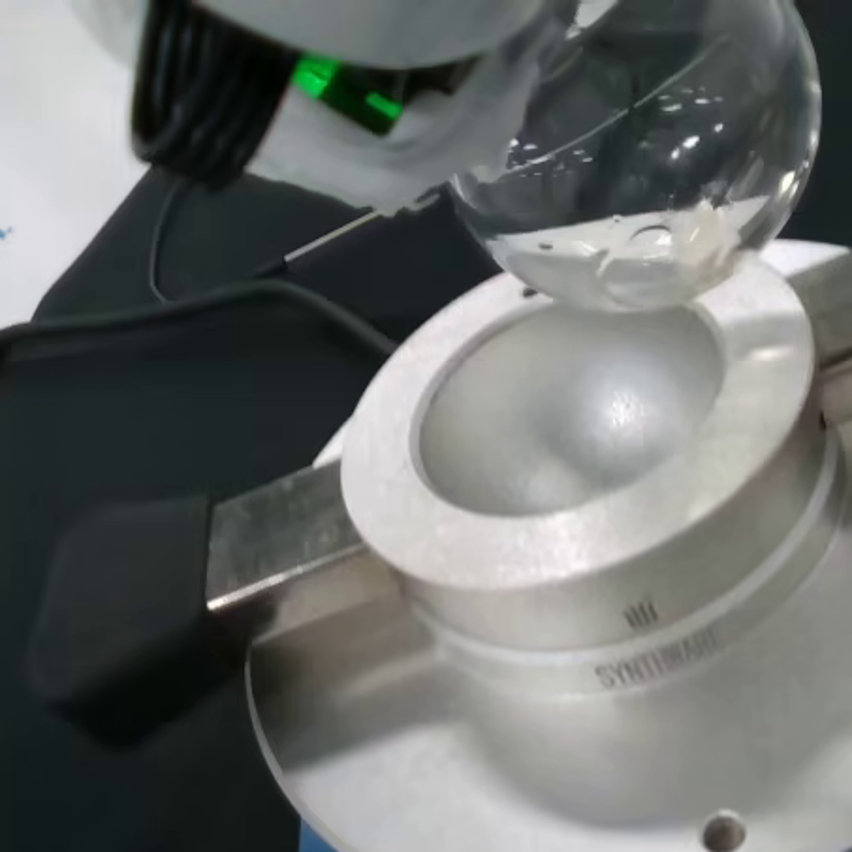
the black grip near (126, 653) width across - 3 centimetres
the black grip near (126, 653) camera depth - 18 centimetres
